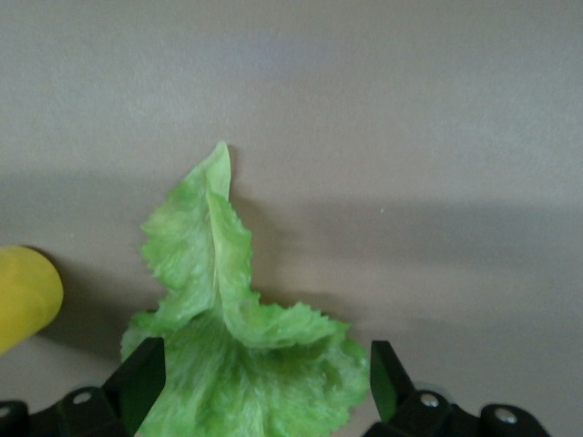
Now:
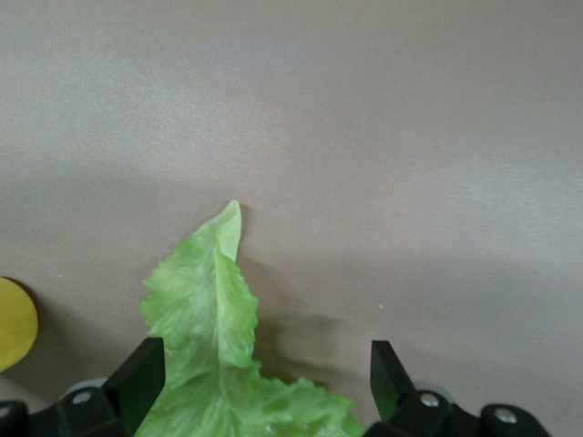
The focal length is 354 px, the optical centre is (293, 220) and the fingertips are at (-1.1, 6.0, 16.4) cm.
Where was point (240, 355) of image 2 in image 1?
[240, 287]
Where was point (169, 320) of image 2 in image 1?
[170, 262]
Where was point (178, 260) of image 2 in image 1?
[173, 205]
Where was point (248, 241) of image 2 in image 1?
[239, 180]
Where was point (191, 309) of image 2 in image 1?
[190, 250]
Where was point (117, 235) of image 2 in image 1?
[115, 187]
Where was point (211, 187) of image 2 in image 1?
[200, 130]
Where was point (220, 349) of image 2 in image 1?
[221, 284]
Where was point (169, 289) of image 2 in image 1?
[167, 233]
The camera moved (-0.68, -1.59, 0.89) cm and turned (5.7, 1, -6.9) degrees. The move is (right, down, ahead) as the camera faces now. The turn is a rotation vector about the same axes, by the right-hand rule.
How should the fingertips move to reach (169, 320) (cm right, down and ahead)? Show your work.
Same point in image 1: (170, 262)
Lens distortion: small
With the camera's turn undone = (170, 262) rotated by (-5.7, -1, 6.9) degrees = (155, 283)
Disparity in y = 283 - 320 = -37 px
Pixels from centre = 283 - 220 = 63 px
Depth = (focal length * move down - pixels from centre * move ahead) / disparity = (354 * (-1.59) - 63 * 0.89) / (-37) = (-562.86 - 56.07) / (-37) = -618.93 / (-37) = 16.7 cm
Right of the camera = (x - centre x) * depth / focal length = (169 - 293) * 16.7 / 354 = -5.8 cm
Down from the camera = (y - centre y) * depth / focal length = (320 - 220) * 16.7 / 354 = 4.7 cm
Offset = (right, down, depth) - fingertips = (-5.8, 4.7, 16.7) - (-1.1, 6.0, 16.4) = (-4.7, -1.3, 0.3) cm
Between the fingers? maybe
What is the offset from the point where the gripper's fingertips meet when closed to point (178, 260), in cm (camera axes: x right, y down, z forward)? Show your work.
Same point in image 1: (173, 205)
Lens distortion: small
With the camera's turn undone = (173, 205) rotated by (-5.7, -1, 6.9) degrees = (167, 225)
Disparity in y = 225 - 260 = -35 px
Pixels from centre = 225 - 220 = 5 px
Depth = (focal length * move down - pixels from centre * move ahead) / disparity = (354 * (-1.59) - 5 * 0.89) / (-35) = (-562.86 - 4.45) / (-35) = -567.31 / (-35) = 16.2 cm
Right of the camera = (x - centre x) * depth / focal length = (178 - 293) * 16.2 / 354 = -5.3 cm
Down from the camera = (y - centre y) * depth / focal length = (260 - 220) * 16.2 / 354 = 1.8 cm
Offset = (right, down, depth) - fingertips = (-5.3, 1.8, 16.2) - (-1.1, 6.0, 16.4) = (-4.2, -4.2, -0.2) cm
Between the fingers? no
